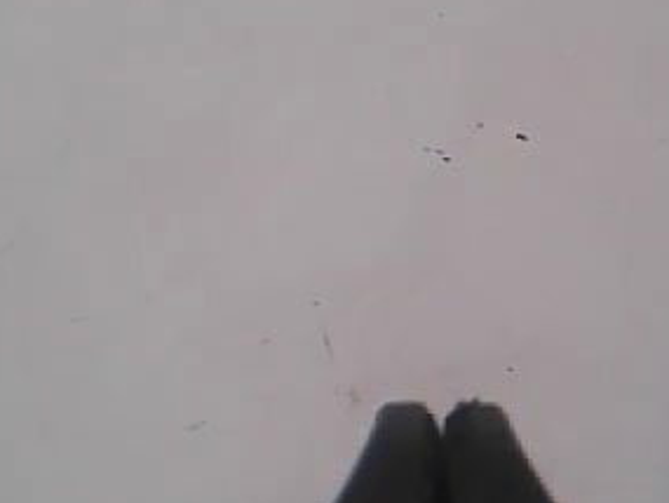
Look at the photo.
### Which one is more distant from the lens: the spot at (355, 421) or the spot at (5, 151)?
The spot at (5, 151)

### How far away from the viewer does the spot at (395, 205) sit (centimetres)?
Roughly 30.2 centimetres

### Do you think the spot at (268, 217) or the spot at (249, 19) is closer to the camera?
The spot at (268, 217)

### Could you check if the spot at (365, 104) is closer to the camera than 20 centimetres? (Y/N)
N

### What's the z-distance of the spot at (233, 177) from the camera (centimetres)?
Roughly 31.5 centimetres

